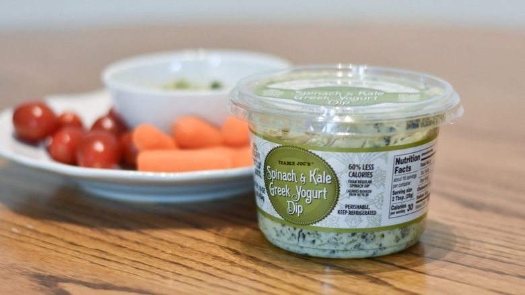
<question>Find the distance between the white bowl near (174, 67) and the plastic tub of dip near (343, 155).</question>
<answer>26.2 cm</answer>
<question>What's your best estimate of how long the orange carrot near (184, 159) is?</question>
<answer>5.3 cm</answer>
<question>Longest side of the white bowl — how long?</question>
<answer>12.5 cm</answer>
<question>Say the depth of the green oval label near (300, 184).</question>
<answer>45.7 cm</answer>
